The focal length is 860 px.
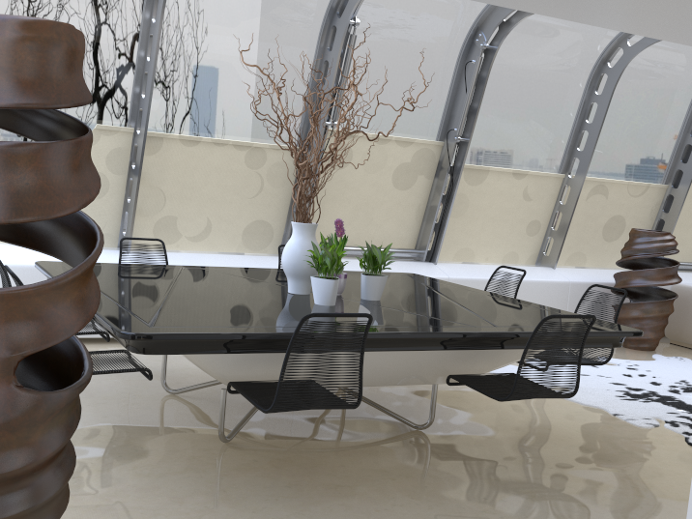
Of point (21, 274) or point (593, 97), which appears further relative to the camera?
point (593, 97)

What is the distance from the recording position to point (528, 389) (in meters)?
4.59

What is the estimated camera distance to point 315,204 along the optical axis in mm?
7963

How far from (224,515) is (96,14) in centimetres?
436

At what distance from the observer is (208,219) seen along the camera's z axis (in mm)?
7554

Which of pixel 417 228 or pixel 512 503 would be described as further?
pixel 417 228

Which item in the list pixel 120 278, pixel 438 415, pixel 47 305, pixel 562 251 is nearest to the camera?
pixel 47 305

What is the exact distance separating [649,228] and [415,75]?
3794 millimetres

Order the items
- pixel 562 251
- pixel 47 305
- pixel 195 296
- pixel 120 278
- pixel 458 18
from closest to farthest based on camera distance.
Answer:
pixel 47 305, pixel 195 296, pixel 120 278, pixel 458 18, pixel 562 251

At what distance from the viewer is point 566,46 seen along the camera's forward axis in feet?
27.8

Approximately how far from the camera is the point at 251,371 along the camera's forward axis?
4.30m

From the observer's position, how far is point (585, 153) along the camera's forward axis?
8.94 meters

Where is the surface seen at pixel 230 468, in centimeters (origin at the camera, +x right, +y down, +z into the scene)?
(-57, 104, 423)

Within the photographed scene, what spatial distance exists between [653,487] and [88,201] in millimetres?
3488

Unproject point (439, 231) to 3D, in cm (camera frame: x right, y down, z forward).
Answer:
(92, -28, 847)

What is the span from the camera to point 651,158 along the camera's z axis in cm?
969

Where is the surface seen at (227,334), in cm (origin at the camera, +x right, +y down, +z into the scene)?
(-52, 33, 372)

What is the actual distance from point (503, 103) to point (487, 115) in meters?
0.20

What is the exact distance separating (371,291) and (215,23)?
301 cm

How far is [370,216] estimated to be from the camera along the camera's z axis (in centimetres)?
829

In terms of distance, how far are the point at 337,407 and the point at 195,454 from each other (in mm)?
998

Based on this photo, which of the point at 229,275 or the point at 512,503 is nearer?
the point at 512,503

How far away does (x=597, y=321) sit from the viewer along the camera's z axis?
204 inches
